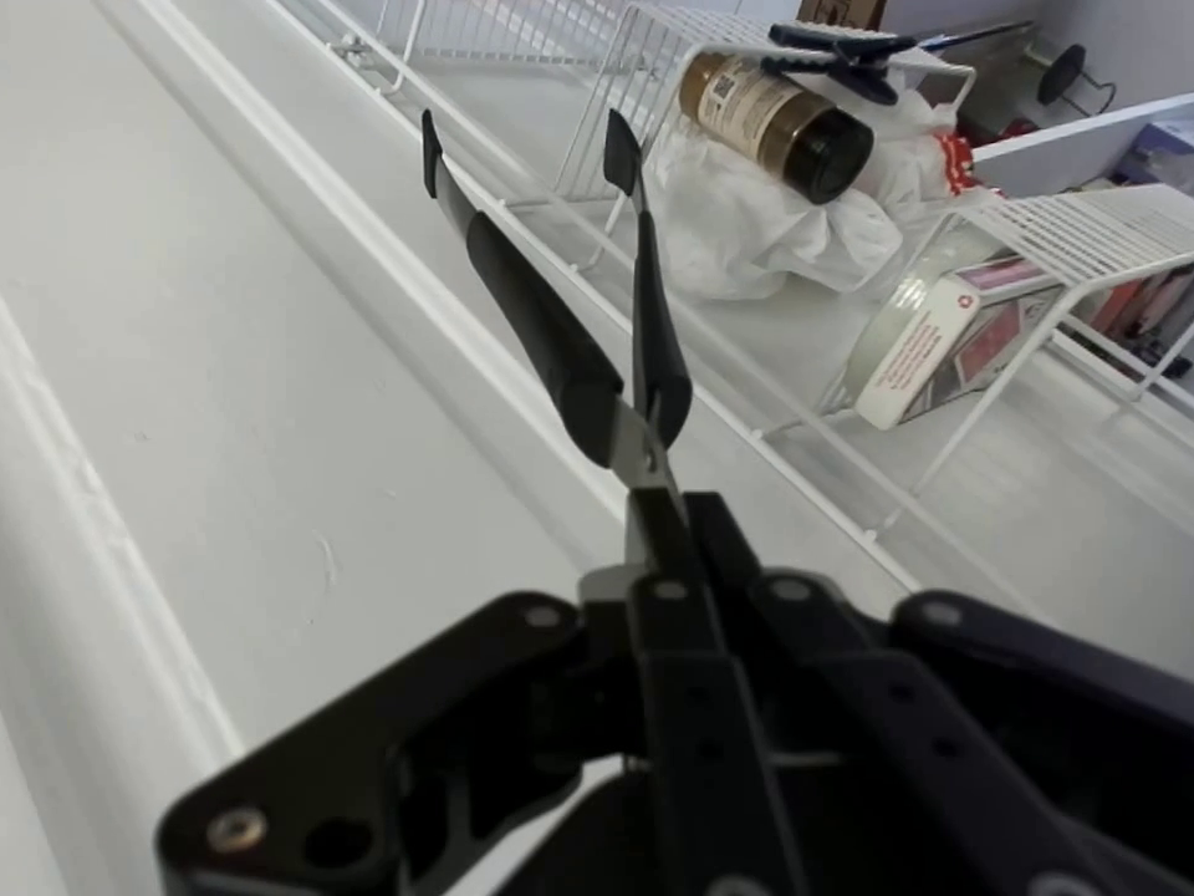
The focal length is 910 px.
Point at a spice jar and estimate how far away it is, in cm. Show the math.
Location: (772, 118)
Edges: (688, 65), (856, 176)
Apparent size = √((856 - 688)² + (176 - 65)²) = 201 px
Physical size ≈ 10.8 cm
Depth = focal length × physical size / apparent size = 910 × 10.8 / 201 = 48.9 cm
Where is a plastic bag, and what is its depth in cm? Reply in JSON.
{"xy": [755, 237], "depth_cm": 47.2}
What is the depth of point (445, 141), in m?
0.55
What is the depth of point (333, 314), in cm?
39.4
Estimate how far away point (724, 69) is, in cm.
48.2
